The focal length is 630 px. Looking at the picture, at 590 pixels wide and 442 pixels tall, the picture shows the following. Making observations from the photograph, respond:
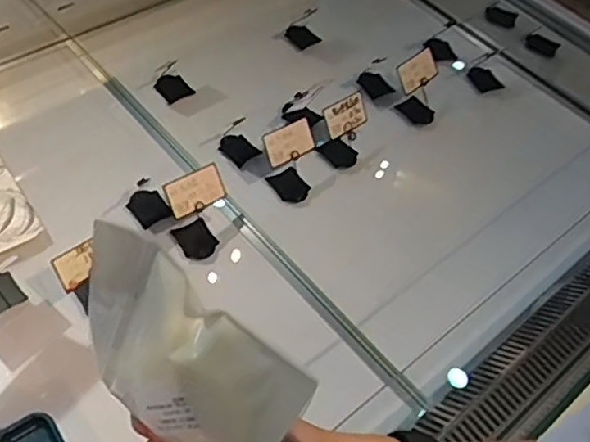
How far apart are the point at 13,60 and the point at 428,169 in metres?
0.779

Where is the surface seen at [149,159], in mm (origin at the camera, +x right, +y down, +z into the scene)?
(-239, -101, 1012)

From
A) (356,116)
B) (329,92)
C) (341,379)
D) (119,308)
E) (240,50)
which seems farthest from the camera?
(240,50)

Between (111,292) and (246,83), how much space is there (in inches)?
39.12

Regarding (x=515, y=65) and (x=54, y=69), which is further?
(x=515, y=65)

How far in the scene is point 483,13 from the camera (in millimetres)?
1301

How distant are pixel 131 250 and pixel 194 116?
0.765 metres

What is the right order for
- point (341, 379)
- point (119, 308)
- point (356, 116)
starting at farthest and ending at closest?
point (356, 116) > point (341, 379) > point (119, 308)

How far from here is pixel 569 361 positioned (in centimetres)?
72.2

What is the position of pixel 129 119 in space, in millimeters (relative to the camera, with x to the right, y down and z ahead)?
(-276, -171, 1029)

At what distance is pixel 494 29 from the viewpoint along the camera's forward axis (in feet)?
4.225

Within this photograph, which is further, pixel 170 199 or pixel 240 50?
pixel 240 50

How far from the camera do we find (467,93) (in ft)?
3.891

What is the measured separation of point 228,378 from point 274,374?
0.021 metres

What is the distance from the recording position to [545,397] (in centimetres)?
70.1

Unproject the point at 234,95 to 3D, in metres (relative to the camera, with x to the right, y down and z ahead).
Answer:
(-0.125, -0.259, 1.283)

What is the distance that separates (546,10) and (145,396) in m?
1.206

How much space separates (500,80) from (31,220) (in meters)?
0.883

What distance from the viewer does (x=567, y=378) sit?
0.715 m

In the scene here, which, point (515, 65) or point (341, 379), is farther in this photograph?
point (515, 65)

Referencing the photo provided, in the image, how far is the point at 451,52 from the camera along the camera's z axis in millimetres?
1247

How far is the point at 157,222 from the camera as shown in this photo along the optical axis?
0.919 meters

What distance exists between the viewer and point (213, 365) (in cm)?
27.4
